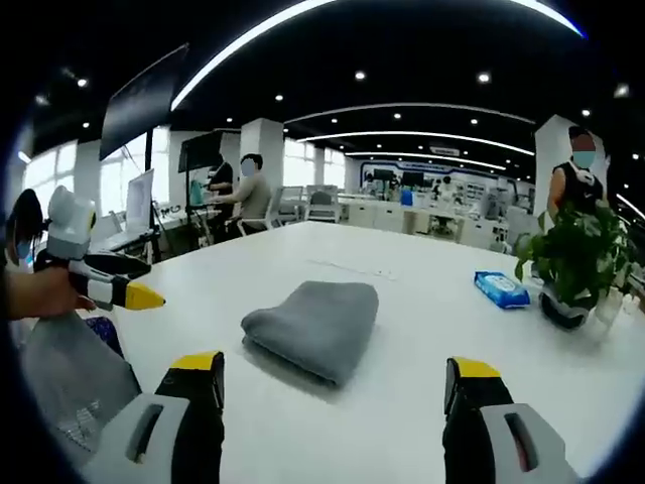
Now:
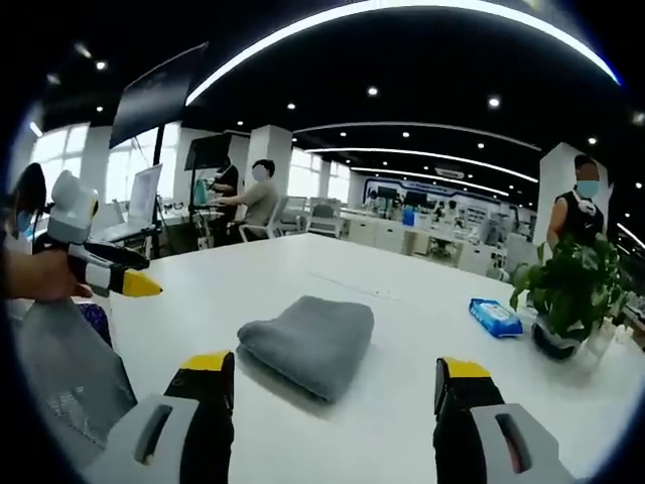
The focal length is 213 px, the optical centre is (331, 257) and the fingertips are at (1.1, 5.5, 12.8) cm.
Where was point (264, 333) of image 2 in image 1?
[267, 322]
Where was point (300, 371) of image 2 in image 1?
[304, 357]
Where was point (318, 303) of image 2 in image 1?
[321, 287]
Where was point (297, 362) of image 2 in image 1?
[301, 349]
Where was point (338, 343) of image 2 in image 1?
[341, 327]
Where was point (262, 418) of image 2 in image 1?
[267, 407]
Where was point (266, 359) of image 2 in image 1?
[270, 347]
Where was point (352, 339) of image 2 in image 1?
[355, 321]
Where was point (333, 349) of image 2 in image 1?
[336, 333]
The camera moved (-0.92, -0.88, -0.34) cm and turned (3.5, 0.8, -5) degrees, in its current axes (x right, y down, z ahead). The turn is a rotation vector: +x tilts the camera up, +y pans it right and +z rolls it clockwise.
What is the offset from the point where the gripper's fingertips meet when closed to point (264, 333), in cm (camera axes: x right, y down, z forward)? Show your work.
Match in image 1: (267, 322)
Lens distortion: small
Without the rotation = (267, 322) rotated by (-3.5, -0.8, 5) degrees = (256, 331)
Parallax in x = 256 - 264 = -8 px, too small to triangulate
Depth: about 27.0 cm
Right of the camera: about -9.2 cm
Down from the camera: about 10.6 cm
From the fingertips = (right, down, depth) - fingertips = (-9.2, 10.6, 27.0) - (1.1, 5.5, 12.8) = (-10.3, 5.1, 14.2) cm
If I closed now, would that point be between the fingertips? no
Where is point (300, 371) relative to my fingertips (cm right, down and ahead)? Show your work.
Match in image 1: (304, 357)
Lens distortion: too large to triangulate
Depth: about 22.9 cm
Right of the camera: about -3.7 cm
Down from the camera: about 13.8 cm
From the fingertips = (right, down, depth) - fingertips = (-3.7, 13.8, 22.9) - (1.1, 5.5, 12.8) = (-4.8, 8.3, 10.1) cm
If I closed now, would that point be between the fingertips? no
